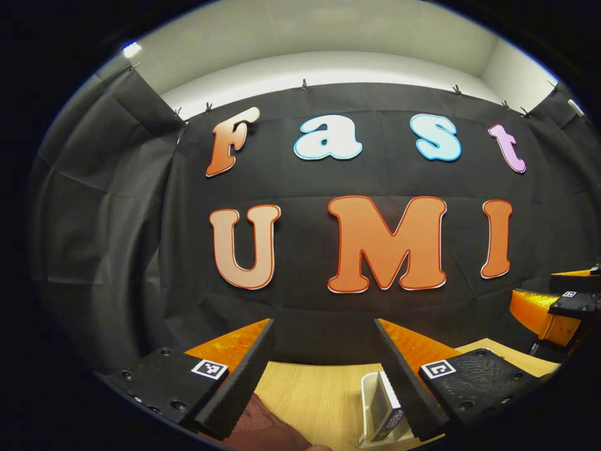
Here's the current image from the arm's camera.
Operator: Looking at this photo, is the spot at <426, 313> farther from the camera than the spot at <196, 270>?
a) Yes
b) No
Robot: b) No
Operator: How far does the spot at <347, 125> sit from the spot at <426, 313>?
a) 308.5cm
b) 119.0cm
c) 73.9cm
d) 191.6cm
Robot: c) 73.9cm
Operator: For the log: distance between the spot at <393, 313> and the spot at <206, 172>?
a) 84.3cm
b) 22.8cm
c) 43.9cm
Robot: a) 84.3cm
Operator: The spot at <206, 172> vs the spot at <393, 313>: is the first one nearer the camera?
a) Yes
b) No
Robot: b) No
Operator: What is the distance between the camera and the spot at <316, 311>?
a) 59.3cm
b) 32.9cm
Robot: a) 59.3cm
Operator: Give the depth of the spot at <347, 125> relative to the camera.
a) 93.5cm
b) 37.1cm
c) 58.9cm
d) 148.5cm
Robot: c) 58.9cm
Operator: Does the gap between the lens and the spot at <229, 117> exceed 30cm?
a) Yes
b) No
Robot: a) Yes
